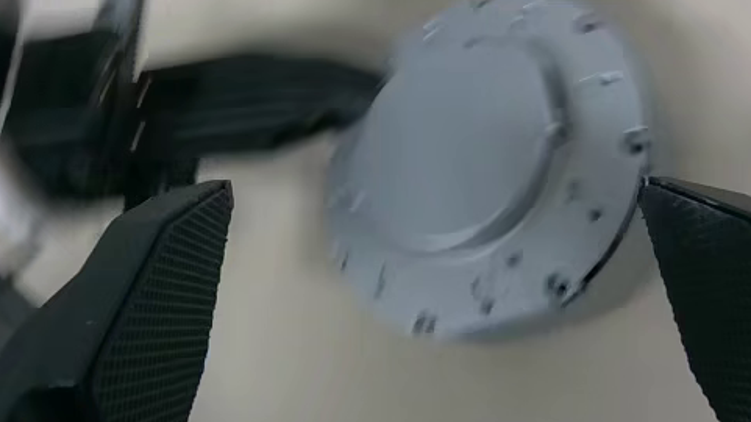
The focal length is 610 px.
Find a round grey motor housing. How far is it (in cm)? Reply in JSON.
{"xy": [495, 160], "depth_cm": 14.9}
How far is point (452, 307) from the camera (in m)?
0.149
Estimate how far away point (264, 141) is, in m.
0.170
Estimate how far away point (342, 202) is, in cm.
18.0
